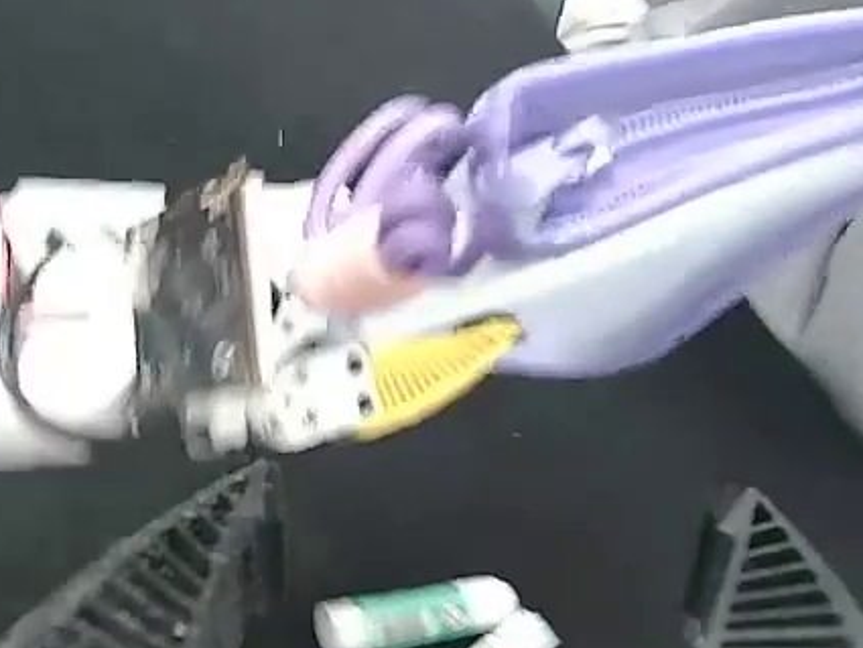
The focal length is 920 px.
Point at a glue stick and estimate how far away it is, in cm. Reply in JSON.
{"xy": [356, 626], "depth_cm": 35.1}
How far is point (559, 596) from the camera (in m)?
0.41
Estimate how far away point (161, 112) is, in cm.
47.7
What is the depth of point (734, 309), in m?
0.55
